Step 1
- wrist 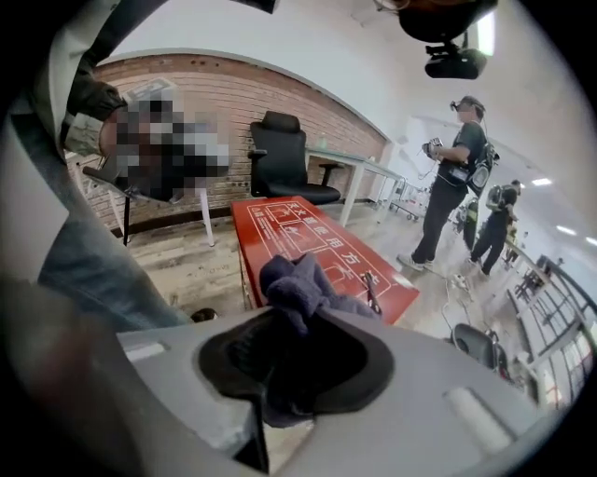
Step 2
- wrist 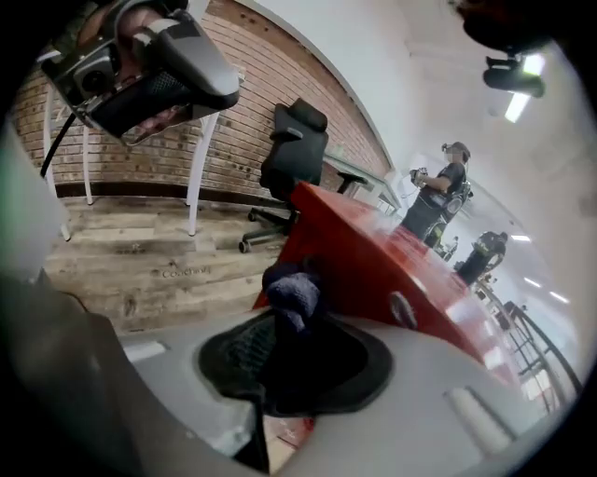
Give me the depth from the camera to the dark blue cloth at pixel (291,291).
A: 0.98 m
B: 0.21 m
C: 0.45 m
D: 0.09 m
D
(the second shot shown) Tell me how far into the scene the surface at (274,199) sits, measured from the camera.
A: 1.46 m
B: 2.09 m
A
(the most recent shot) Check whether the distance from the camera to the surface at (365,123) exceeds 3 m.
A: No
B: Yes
A
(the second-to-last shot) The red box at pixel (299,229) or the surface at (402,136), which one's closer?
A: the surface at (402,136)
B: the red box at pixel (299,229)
B
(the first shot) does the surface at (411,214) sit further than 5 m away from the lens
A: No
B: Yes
A
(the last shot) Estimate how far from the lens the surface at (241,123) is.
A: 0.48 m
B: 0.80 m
B
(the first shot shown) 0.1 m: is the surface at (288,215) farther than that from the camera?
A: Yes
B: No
A
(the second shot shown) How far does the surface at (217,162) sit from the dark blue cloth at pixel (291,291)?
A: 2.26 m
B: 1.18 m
B
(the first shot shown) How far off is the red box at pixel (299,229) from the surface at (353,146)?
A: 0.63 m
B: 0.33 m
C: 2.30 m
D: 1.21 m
C
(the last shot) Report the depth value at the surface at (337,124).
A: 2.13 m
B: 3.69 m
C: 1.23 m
C
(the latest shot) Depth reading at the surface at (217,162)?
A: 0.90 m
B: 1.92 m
A
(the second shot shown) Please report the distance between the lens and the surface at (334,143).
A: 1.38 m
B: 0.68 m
A
